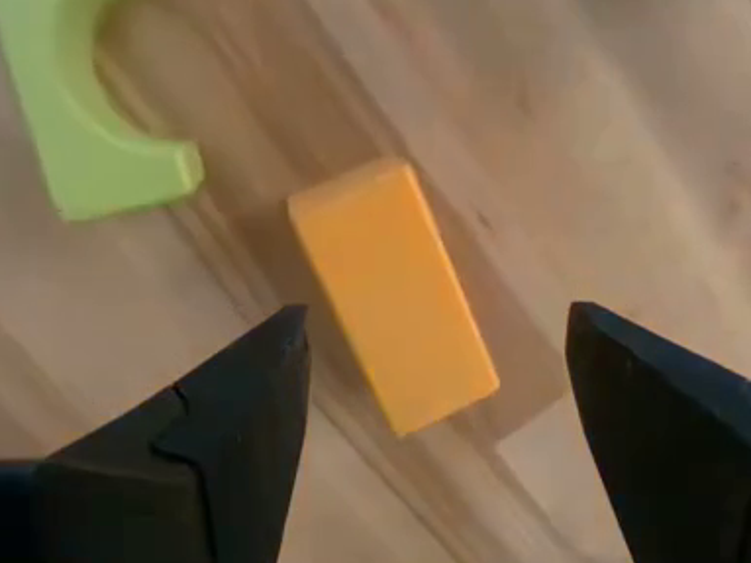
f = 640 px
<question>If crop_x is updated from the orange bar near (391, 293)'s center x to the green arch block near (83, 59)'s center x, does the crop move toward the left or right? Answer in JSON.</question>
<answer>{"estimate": "left"}</answer>
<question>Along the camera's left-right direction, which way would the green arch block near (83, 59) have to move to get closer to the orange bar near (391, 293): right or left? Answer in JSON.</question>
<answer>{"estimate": "right"}</answer>
